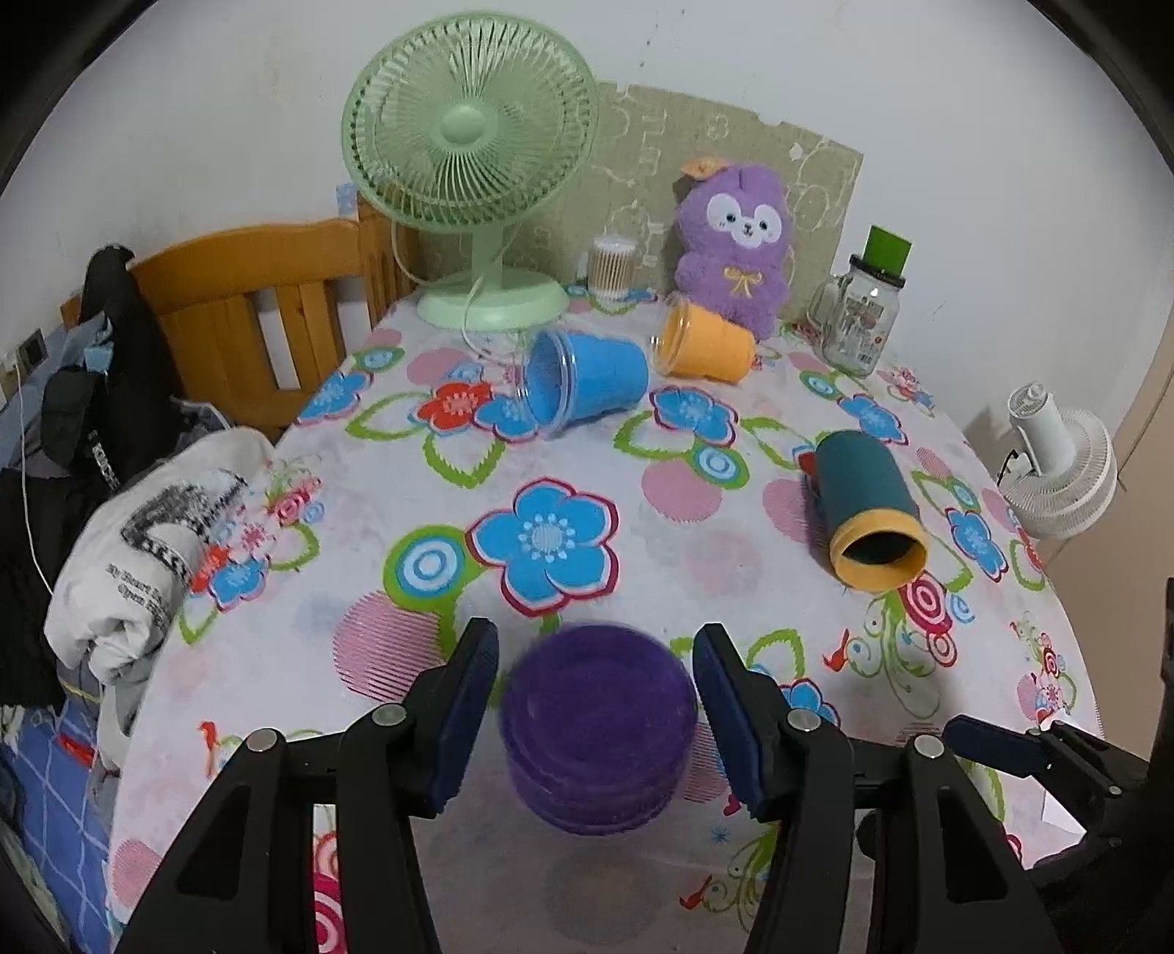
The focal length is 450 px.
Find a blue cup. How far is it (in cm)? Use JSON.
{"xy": [577, 376], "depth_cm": 27.7}
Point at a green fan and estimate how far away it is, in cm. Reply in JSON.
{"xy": [438, 164], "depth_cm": 26.6}
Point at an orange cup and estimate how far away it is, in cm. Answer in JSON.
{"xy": [698, 343], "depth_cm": 35.1}
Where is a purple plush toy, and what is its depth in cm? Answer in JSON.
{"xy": [731, 223], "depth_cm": 41.0}
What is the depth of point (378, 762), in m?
0.07
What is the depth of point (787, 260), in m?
0.50
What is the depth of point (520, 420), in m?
0.33
